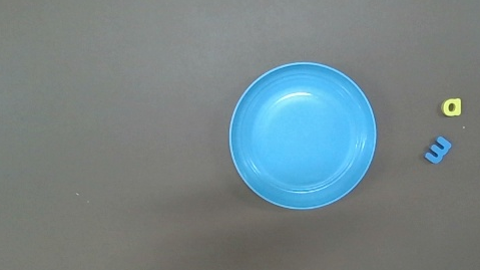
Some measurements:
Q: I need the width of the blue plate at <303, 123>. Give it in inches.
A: 7.7
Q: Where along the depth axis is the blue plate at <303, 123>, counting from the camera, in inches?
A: 21.1
